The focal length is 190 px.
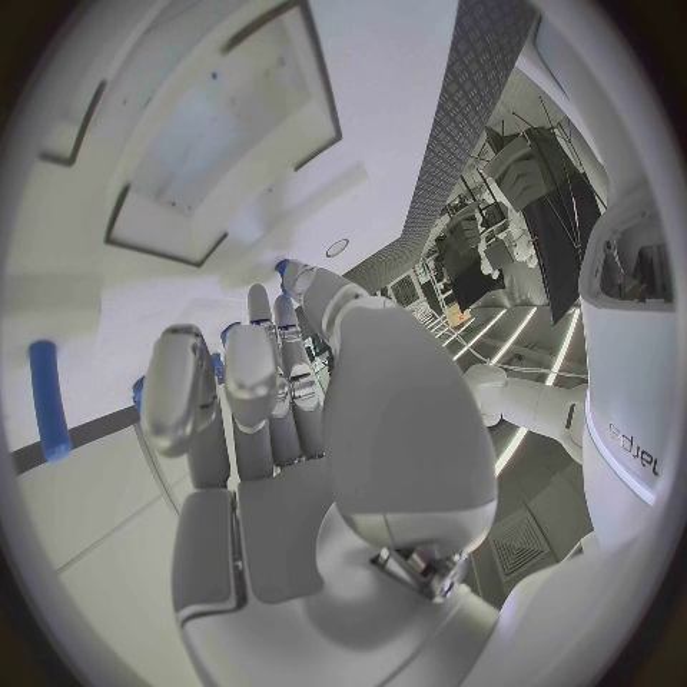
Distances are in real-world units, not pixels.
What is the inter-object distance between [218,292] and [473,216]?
7.314 ft

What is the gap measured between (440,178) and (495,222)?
2.43m

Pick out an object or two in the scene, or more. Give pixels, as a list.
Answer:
- board [388, 86]

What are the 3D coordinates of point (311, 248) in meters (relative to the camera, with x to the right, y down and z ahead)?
(-0.019, -0.056, 0.136)

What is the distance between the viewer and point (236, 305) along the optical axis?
0.14 meters

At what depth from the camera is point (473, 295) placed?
2529mm

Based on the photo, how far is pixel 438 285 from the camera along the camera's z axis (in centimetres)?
303.8

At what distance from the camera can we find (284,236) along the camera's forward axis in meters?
0.10

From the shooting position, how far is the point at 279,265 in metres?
0.13

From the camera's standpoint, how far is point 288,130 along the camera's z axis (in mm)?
41

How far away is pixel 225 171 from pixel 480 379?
1.617 ft

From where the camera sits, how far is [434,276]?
9.893 feet

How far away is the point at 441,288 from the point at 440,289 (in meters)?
0.03

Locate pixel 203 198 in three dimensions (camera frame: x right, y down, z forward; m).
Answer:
(-0.041, -0.036, 0.045)

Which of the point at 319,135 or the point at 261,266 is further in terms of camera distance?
the point at 261,266

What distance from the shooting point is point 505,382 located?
34.5 centimetres

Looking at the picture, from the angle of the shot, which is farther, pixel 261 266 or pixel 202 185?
pixel 261 266
